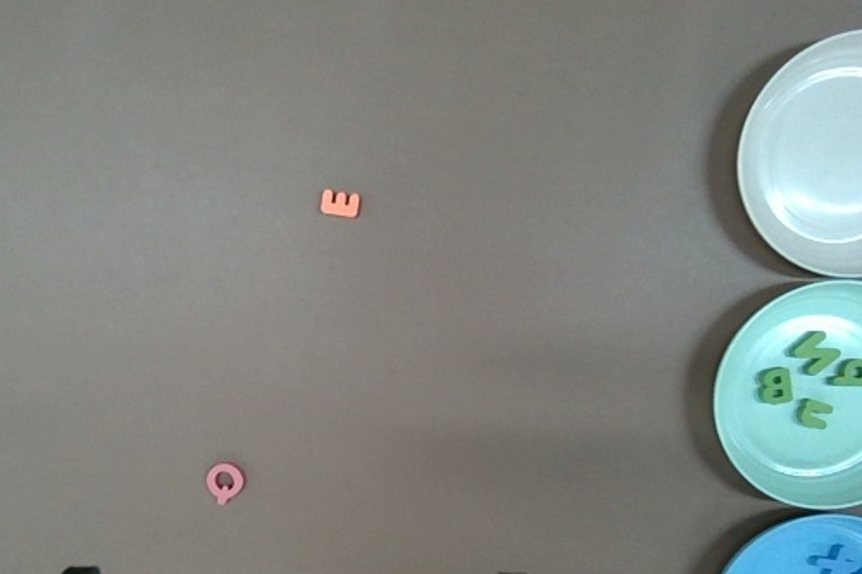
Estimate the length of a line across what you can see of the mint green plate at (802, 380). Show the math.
True span ≈ 18.9 cm
Opposite edges: (800, 288), (800, 505)
Apparent span = 505 − 288 = 217 px
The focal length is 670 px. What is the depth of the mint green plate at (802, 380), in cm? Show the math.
Distance = focal length × true span ÷ apparent span = 670 × 18.9 ÷ 217 = 58.4 cm
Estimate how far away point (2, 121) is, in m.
0.588
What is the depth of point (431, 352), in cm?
59.8
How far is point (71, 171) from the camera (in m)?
0.591
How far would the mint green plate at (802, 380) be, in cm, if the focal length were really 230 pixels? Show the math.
Distance = focal length × true span ÷ apparent span = 230 × 18.9 ÷ 217 = 20.0 cm
